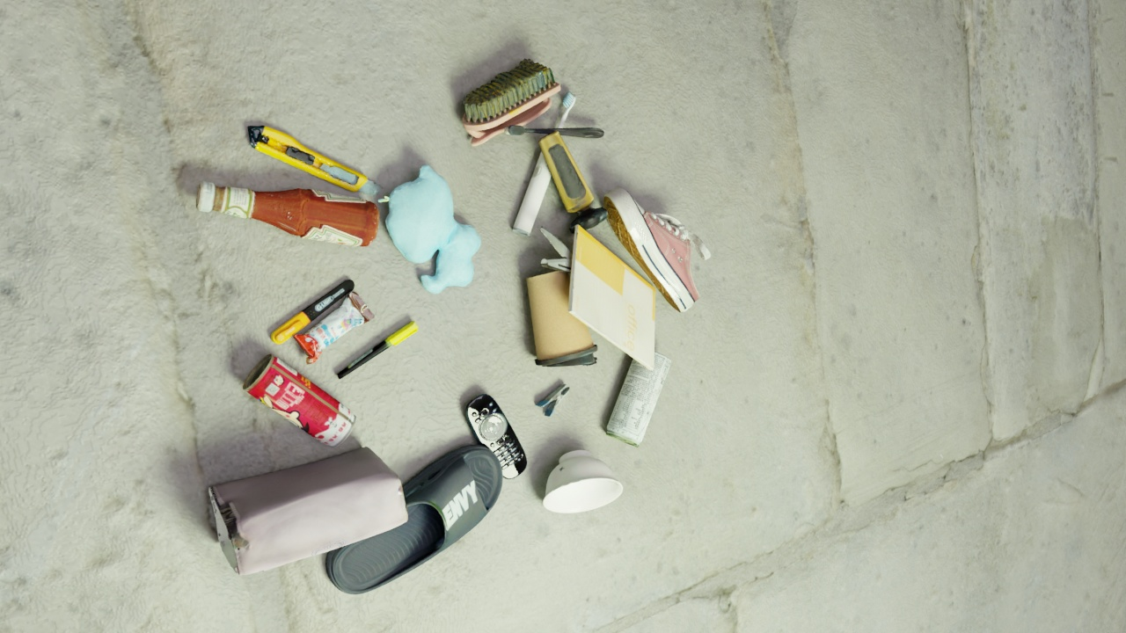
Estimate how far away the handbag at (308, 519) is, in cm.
95.8
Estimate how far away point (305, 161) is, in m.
0.99
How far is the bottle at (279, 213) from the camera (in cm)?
96.6
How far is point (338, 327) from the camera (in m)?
1.00
